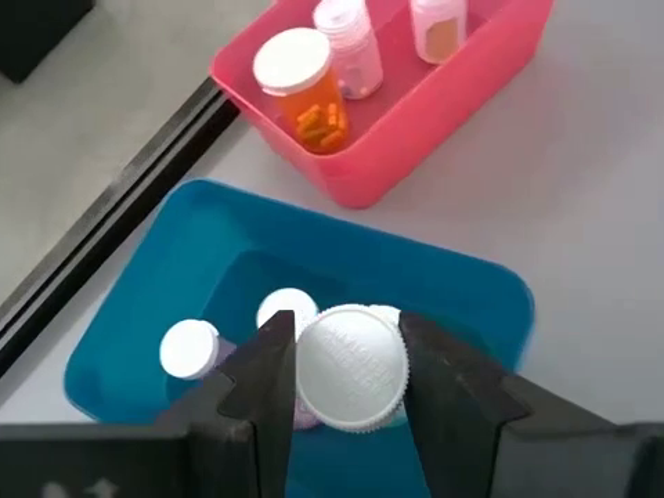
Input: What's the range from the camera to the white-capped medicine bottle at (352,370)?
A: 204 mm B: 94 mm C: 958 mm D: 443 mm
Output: B
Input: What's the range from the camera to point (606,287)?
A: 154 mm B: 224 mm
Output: B
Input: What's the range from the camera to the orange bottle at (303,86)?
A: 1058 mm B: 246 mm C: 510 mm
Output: B
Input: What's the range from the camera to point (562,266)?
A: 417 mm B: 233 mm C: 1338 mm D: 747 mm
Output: B
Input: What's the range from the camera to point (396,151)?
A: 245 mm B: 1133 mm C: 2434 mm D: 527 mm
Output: A
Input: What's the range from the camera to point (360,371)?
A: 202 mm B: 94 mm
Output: B
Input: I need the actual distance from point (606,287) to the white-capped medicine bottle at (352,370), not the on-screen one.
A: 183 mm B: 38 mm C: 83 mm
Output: A
